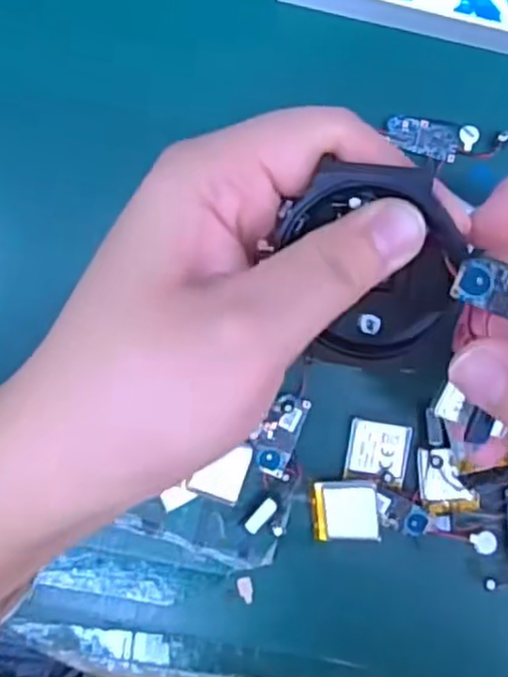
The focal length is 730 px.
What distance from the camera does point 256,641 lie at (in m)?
0.270

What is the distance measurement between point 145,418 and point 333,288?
0.050 meters

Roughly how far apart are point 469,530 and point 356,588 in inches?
1.77

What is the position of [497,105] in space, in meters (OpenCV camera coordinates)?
(0.091, -0.087, 0.255)

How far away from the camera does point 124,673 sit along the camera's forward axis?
0.272 metres

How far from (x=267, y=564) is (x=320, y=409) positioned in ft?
0.187

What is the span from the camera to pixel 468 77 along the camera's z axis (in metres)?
0.256

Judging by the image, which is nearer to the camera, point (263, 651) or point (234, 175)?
point (234, 175)

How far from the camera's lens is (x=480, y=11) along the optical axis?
9.95 inches

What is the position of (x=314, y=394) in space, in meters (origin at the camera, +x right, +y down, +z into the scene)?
(0.022, 0.019, 0.263)

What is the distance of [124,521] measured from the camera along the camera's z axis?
26.9 centimetres

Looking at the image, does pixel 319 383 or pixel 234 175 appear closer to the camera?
pixel 234 175

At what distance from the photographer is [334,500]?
258mm

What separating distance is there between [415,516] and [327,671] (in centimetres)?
6.3

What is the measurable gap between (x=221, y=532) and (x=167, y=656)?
0.046 meters

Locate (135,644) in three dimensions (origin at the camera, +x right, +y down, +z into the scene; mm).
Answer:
(-39, 104, 272)

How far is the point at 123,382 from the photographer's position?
16.4 centimetres

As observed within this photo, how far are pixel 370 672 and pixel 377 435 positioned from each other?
0.274 feet

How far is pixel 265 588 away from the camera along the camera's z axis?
0.882 feet

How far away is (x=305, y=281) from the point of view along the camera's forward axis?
0.160m
